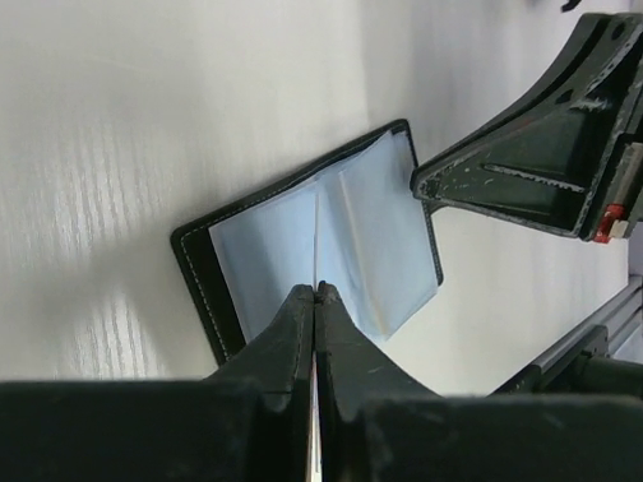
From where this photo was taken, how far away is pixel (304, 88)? 22.5 centimetres
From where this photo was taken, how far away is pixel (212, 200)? 19.2 centimetres
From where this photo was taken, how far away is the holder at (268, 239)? 20.8 centimetres
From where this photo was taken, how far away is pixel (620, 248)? 64.1 centimetres
